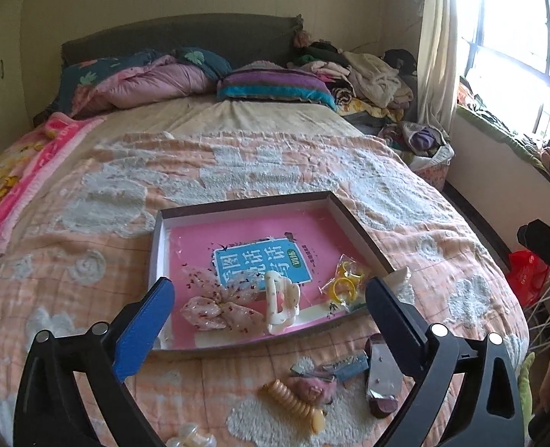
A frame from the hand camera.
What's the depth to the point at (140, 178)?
454 mm
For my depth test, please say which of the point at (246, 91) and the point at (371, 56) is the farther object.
The point at (371, 56)
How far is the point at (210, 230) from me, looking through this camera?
367 mm
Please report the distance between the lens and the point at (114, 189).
417 mm
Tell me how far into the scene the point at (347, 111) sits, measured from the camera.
1475 mm
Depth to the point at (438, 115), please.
1358 mm
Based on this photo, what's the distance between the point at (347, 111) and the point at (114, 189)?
1541 mm
